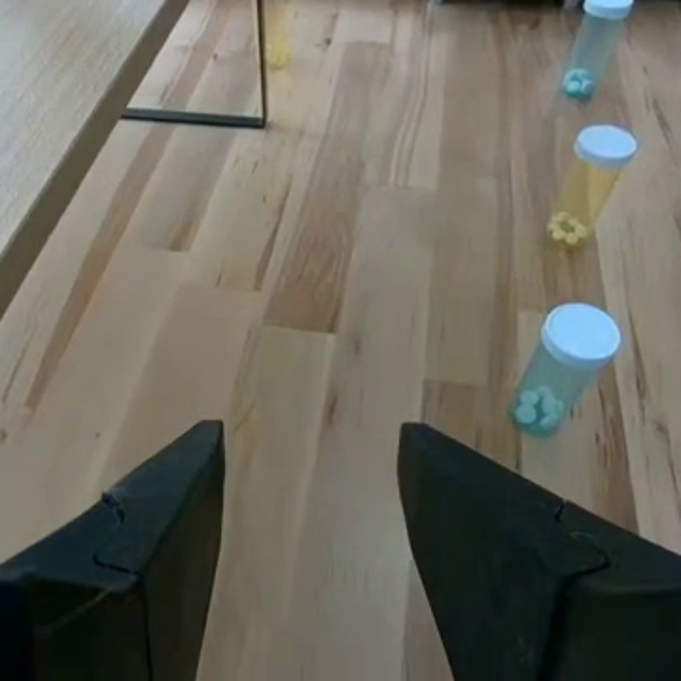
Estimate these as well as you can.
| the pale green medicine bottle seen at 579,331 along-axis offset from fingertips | 4.7 inches |
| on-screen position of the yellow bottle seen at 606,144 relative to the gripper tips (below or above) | Above |
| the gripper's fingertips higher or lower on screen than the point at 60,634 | Higher |
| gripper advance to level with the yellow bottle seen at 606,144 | 8.3 inches |
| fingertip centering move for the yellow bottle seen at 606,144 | Right 6.0 inches, up 1.8 inches |
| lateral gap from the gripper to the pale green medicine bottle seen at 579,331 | Right 4.2 inches |
